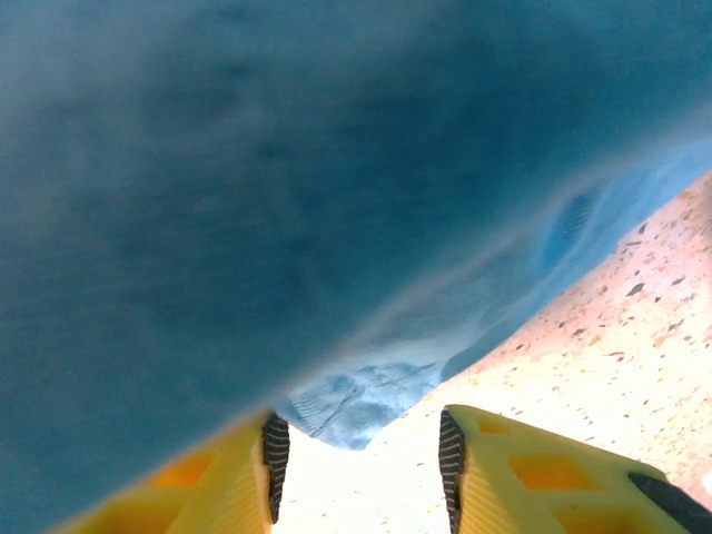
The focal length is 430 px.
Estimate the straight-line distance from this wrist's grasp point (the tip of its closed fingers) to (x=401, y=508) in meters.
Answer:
0.068

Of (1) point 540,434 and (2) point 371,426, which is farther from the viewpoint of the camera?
(2) point 371,426

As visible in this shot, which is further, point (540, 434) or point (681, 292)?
point (681, 292)

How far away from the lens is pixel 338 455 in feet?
0.363

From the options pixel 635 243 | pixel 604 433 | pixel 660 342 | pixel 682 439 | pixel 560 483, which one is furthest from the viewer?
pixel 682 439

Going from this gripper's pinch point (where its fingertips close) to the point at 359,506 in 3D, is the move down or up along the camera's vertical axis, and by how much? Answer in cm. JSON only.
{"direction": "down", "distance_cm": 4.0}

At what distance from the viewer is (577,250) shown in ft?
0.268

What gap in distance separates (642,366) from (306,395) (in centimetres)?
9.9

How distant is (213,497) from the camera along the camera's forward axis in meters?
0.057

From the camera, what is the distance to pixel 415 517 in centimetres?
14.9

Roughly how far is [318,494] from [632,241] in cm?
10.2

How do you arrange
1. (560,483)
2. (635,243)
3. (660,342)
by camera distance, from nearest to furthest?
(560,483) → (635,243) → (660,342)

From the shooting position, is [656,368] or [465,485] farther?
[656,368]

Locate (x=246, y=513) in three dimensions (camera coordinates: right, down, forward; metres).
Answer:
(-0.017, 0.037, 0.065)

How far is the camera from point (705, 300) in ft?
0.363

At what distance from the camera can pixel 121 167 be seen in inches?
2.00

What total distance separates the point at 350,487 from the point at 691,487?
0.201 metres

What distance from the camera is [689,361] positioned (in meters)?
0.129

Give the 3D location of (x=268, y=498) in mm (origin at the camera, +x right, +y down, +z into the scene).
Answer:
(-16, 43, 79)

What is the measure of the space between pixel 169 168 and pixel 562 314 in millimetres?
86

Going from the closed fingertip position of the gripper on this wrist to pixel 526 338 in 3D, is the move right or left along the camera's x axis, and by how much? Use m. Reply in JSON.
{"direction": "right", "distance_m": 0.038}

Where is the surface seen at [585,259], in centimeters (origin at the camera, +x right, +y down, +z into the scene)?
(4.6, -0.1, 8.6)

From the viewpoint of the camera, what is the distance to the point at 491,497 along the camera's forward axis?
0.059 metres

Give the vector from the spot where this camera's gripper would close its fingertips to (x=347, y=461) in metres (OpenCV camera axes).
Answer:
(-0.003, 0.017, 0.021)

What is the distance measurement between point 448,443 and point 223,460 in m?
0.044

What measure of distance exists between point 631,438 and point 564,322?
0.298 ft

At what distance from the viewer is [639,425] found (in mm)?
151
